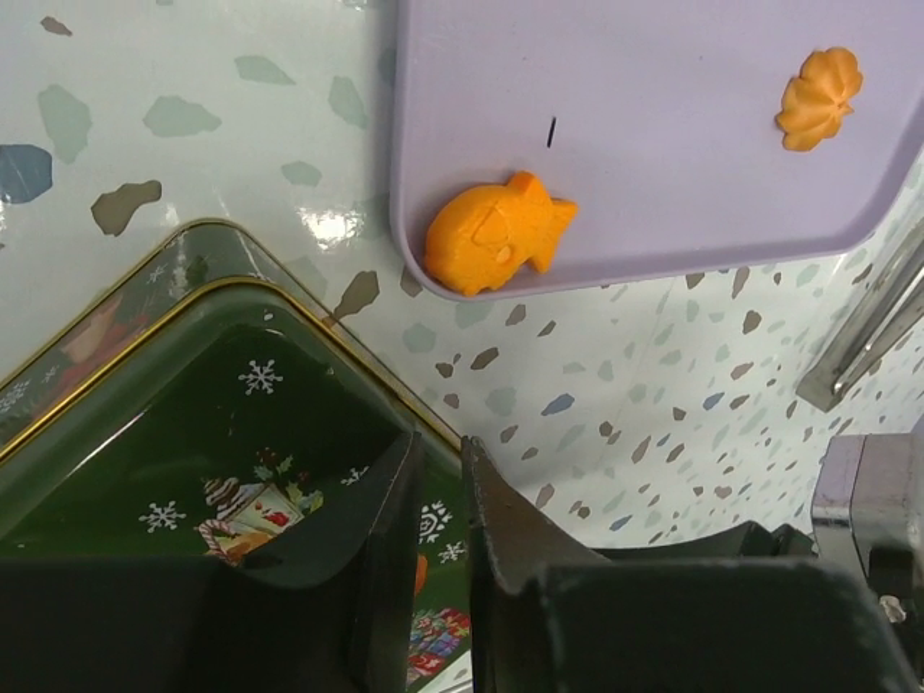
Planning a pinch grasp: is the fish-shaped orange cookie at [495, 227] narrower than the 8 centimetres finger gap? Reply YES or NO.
YES

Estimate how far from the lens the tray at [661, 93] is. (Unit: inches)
About 8.3 inches

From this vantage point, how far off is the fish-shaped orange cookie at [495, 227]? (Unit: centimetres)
About 18.2 centimetres

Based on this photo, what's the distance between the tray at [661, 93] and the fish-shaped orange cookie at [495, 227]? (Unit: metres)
About 0.091 metres

